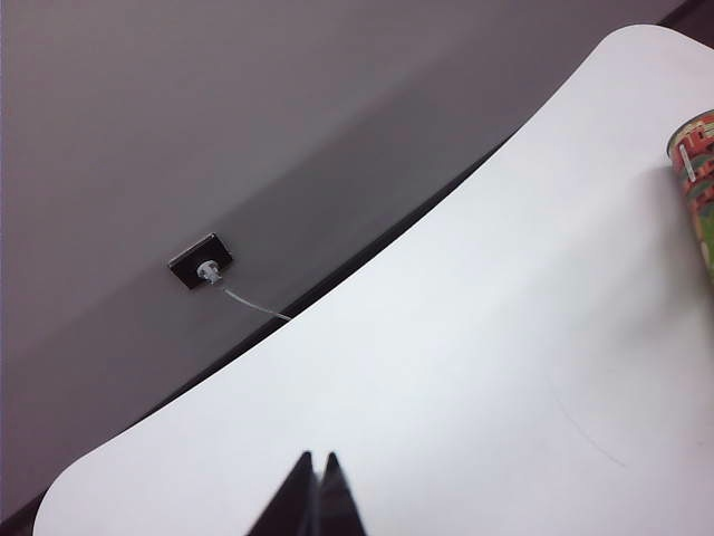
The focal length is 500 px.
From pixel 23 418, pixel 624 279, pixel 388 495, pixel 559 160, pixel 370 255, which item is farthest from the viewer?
pixel 370 255

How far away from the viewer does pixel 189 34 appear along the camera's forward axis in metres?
0.573

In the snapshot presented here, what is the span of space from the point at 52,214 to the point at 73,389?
1.168ft

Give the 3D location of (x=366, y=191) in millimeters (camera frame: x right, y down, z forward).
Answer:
(0, -150, 973)

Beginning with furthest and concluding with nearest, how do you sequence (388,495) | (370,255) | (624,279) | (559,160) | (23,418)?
(370,255) > (23,418) > (559,160) > (624,279) > (388,495)

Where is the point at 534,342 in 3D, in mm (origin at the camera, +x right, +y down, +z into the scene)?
(127, 55, 382)

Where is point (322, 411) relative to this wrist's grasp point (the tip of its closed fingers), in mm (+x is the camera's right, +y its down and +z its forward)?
(-23, 68, 283)

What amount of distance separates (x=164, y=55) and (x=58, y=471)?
79.0 centimetres

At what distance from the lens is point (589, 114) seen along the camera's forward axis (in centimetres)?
47.6

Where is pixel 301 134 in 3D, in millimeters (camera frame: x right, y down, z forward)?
(-100, -208, 781)

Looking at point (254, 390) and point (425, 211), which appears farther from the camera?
point (425, 211)

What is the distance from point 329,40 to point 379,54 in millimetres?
104

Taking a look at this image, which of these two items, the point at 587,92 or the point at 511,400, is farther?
the point at 587,92

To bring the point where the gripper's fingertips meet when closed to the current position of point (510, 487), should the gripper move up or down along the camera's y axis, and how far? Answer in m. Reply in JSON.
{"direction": "down", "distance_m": 0.107}

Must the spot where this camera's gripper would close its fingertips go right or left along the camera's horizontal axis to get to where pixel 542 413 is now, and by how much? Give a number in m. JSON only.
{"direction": "right", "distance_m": 0.133}

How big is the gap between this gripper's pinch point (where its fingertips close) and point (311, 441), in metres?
0.290

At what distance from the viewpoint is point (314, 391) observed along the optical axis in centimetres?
38.6

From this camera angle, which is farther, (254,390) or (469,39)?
(469,39)

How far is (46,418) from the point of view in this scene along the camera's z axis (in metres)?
0.836

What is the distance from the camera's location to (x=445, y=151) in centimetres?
104.9

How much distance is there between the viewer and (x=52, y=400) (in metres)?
0.820

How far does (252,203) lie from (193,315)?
23.6 cm

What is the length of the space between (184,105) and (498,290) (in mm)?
454

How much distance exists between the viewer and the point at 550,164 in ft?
1.495

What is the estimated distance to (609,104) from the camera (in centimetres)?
47.8

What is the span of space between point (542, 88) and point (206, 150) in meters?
0.793

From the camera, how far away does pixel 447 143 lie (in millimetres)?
1038
